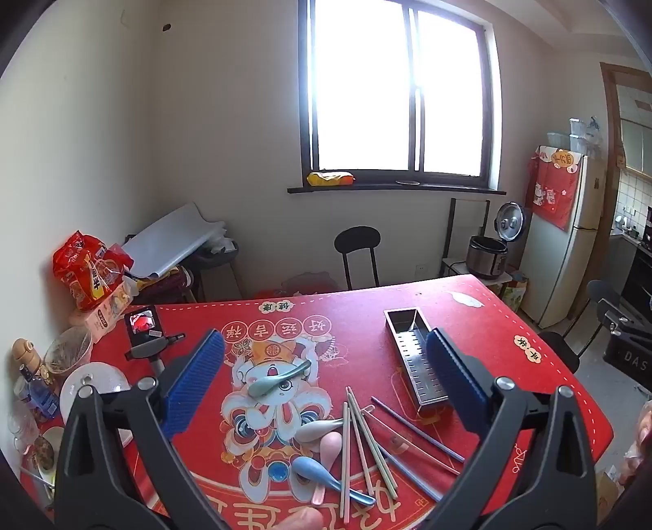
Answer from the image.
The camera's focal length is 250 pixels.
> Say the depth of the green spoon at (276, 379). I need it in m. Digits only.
0.470
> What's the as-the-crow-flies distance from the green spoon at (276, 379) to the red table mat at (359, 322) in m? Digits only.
0.273
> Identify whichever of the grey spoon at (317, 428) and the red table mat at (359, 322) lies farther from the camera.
red table mat
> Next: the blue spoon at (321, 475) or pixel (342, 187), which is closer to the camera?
blue spoon at (321, 475)
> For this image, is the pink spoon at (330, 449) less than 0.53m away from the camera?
Yep
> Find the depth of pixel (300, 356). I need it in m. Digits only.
0.546
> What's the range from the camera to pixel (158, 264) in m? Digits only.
0.836
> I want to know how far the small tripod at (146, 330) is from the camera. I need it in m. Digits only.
0.432
